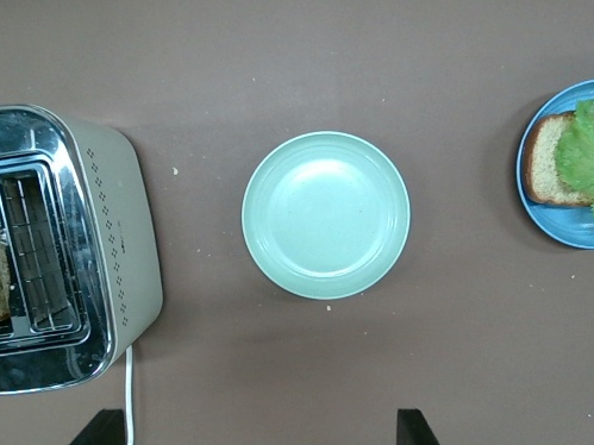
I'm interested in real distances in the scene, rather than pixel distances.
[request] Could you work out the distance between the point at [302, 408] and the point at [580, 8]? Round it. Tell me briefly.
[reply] Looks like 23 inches.
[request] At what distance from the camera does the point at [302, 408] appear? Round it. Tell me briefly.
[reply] 23 inches from the camera.
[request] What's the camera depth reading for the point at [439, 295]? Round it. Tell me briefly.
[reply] Looks like 23 inches.
